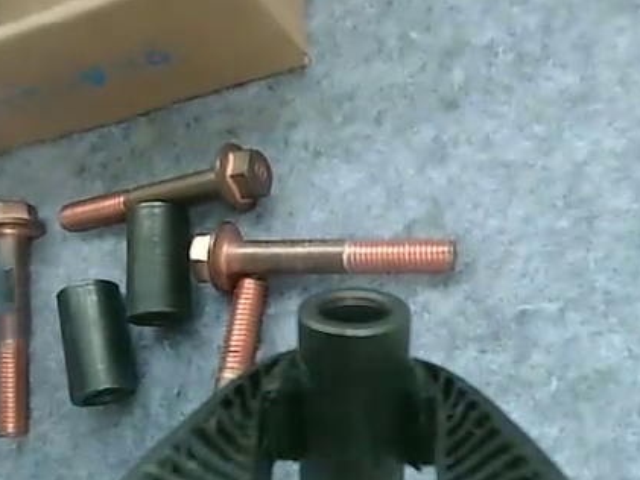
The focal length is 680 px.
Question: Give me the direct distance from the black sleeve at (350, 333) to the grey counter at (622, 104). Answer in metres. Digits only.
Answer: 0.119

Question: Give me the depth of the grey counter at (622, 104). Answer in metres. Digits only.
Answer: 0.177

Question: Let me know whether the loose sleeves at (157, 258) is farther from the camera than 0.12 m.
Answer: Yep.

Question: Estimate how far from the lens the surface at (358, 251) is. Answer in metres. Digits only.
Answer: 0.188

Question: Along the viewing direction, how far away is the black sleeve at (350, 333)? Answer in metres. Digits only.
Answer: 0.102

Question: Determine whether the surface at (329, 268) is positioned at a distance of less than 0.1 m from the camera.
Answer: Nope.

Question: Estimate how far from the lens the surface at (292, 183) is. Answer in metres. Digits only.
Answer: 0.212

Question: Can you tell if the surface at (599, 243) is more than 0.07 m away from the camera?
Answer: Yep.

